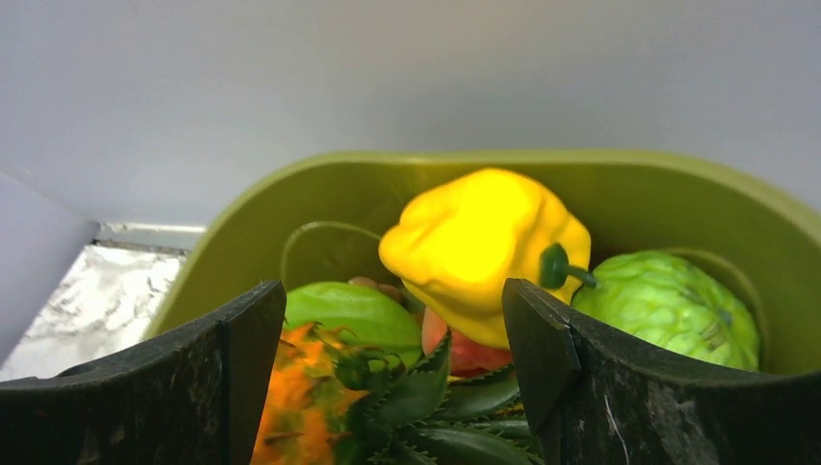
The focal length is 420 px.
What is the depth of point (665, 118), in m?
0.20
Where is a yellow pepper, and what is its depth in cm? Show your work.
Pixel: (480, 225)
Opposite edges: (432, 308), (550, 191)
Size in pixels = √((550 - 432)² + (308 - 191)²) = 166 px
Real size ≈ 7.2 cm
Distance = focal length × real size / size in pixels = 420 × 7.2 / 166 = 18.2 cm
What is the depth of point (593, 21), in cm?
16.8
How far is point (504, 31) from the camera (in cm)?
18.1
